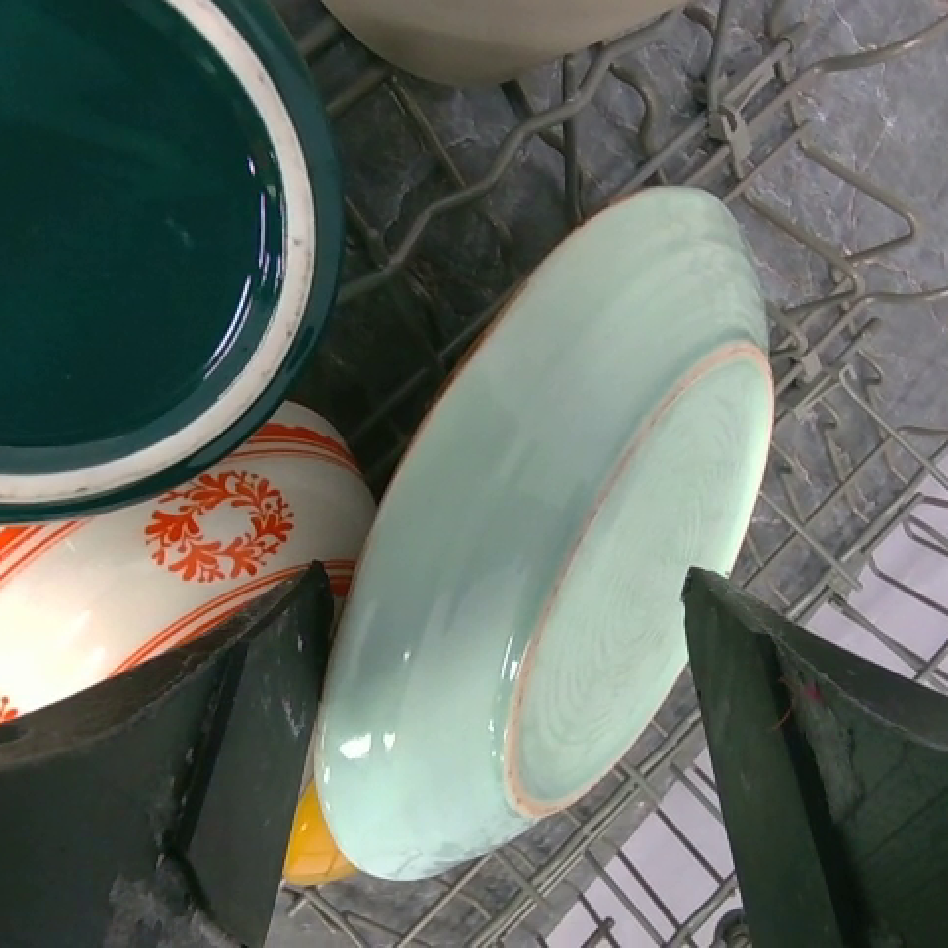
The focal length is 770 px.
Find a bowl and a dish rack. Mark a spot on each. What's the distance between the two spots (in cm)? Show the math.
Bowl: at (583, 465), depth ≈ 14.7 cm
Dish rack: at (759, 103), depth ≈ 25.4 cm
Offset across the image ≈ 13.9 cm
Depth offset = 25.4 − 14.7 = 10.7 cm
Straight-line distance = √(offset across the image² + depth offset²) = √(13.9² + 10.7²) = 17.5 cm
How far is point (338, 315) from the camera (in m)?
0.210
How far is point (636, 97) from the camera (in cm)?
23.0
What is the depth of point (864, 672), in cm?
9.2
